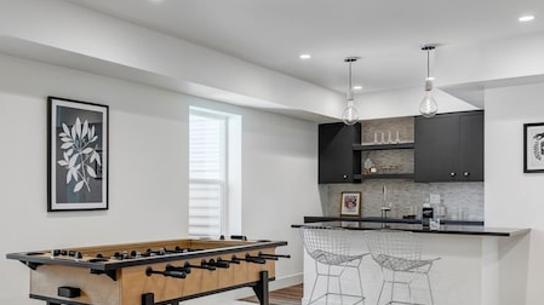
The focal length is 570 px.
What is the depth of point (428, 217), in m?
6.887
